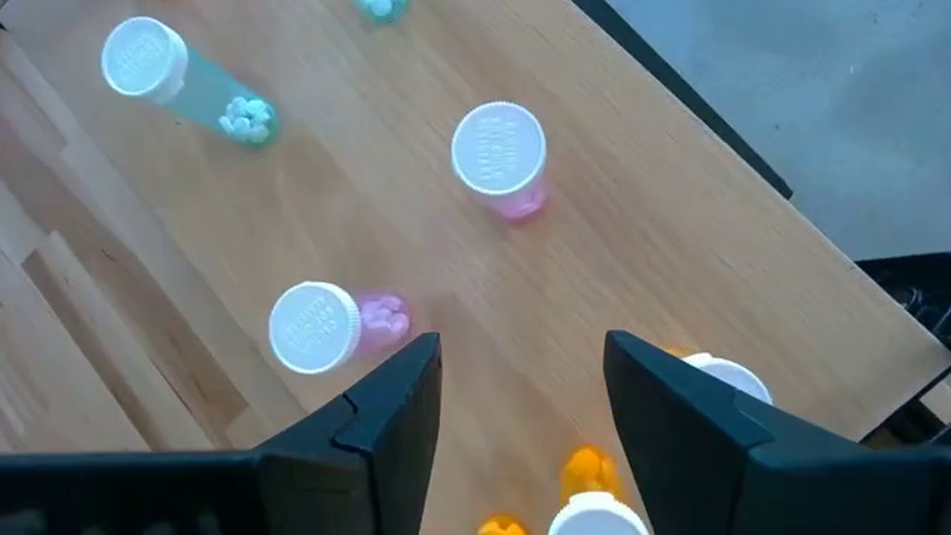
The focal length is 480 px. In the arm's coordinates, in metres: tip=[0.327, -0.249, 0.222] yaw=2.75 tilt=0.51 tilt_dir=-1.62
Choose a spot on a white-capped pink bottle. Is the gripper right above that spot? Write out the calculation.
White-capped pink bottle: at (500, 149)
Going straight down, the gripper lands at: (550, 340)
Offset right in the picture ≈ -0.010 m
Offset up in the picture ≈ 0.053 m
Picture right, in the arm's axes = (cos(yaw), sin(yaw)) = (cos(2.75), sin(2.75)) = (-0.924, 0.382)
Picture up, in the arm's axes = (-sin(yaw), cos(yaw)) = (-0.382, -0.924)
Move = offset right × picture right + offset up × picture up = -0.010 × (-0.924, 0.382) + 0.053 × (-0.382, -0.924) = (-0.011, -0.053) m
New position = tip + move = (0.327, -0.249) + (-0.011, -0.053) = (0.316, -0.302) m
Distance to move = √((-0.011)² + (-0.053)²) = 0.054 m
Lined up (within 0.02 m)? 0.054 ≥ 0.02, so no
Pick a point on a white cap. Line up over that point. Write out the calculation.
White cap: at (315, 312)
Going straight down, the gripper lands at: (550, 340)
Offset right in the picture ≈ -0.063 m
Offset up in the picture ≈ 0.009 m
Picture right, in the arm's axes = (cos(yaw), sin(yaw)) = (cos(2.75), sin(2.75)) = (-0.924, 0.382)
Picture up, in the arm's axes = (-sin(yaw), cos(yaw)) = (-0.382, -0.924)
Move = offset right × picture right + offset up × picture up = -0.063 × (-0.924, 0.382) + 0.009 × (-0.382, -0.924) = (0.055, -0.032) m
New position = tip + move = (0.327, -0.249) + (0.055, -0.032) = (0.382, -0.281) m
Distance to move = √(0.055² + (-0.032)²) = 0.064 m
Lined up before the move (within 0.02 m)? 0.064 ≥ 0.02, so no
